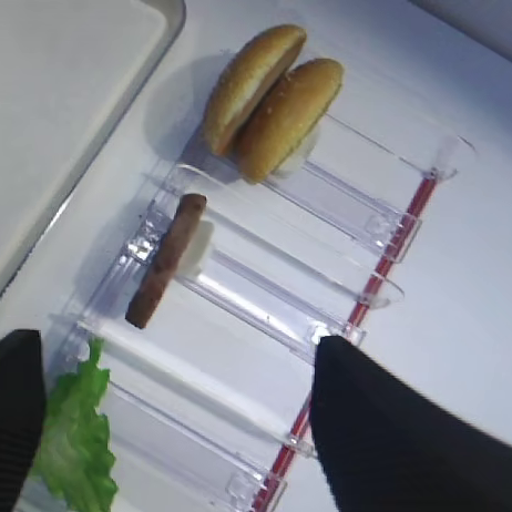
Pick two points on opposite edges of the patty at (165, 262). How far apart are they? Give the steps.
Real size ≈ 8.8 cm
Endpoints: (134, 326), (199, 194)
Size in pixels = sqrt((199 - 134)^2 + (326 - 194)^2) = 147 px
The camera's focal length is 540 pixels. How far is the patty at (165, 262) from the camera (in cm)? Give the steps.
Depth = focal length * real size / size in pixels = 540 * 8.8 / 147 = 32.3 cm
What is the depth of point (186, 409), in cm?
37.6
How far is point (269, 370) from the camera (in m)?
0.387
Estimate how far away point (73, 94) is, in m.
0.402
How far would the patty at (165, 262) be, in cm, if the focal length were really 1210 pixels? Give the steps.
Depth = focal length * real size / size in pixels = 1210 * 8.8 / 147 = 72.4 cm
